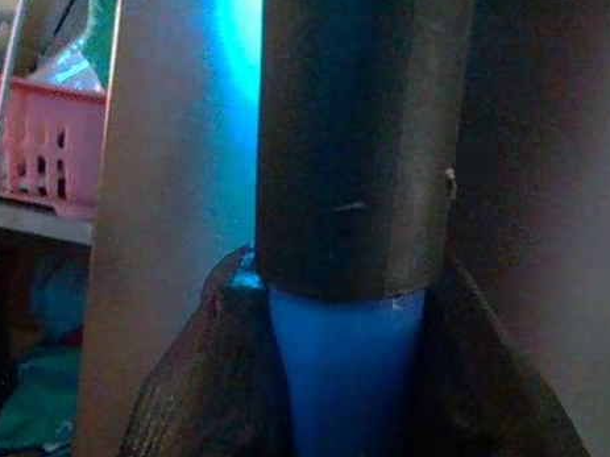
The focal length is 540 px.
1. what is distance of the surface at (272,303) to the camera
0.066 m
2. So how far away from us is the surface at (353,357) in this picture?
0.062 m
3. Can you tell me which is farther away, the surface at (138,32) or the surface at (74,190)?
the surface at (74,190)
